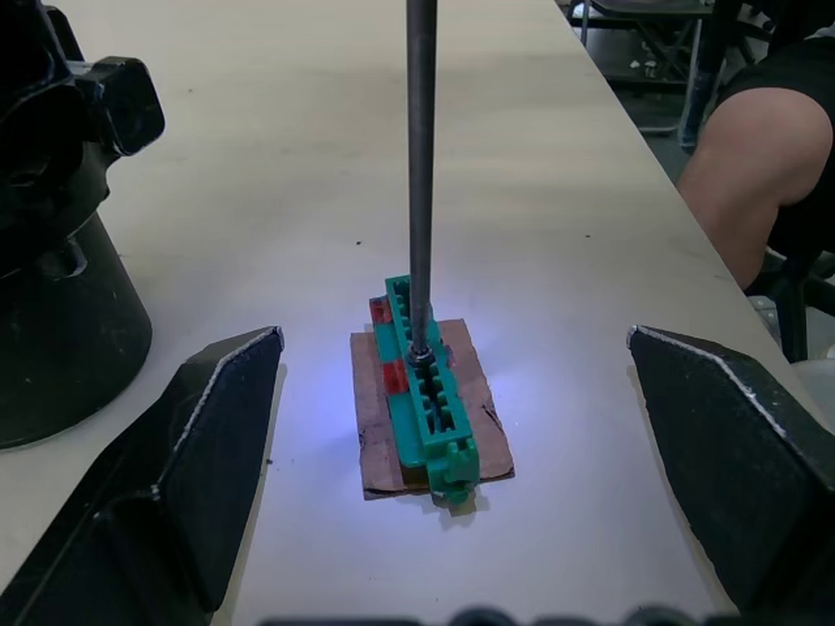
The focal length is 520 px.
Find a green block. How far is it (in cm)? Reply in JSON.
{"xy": [433, 433], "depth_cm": 8.3}
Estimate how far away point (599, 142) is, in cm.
19.7
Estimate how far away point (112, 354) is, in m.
0.10
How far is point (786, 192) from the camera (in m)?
0.58
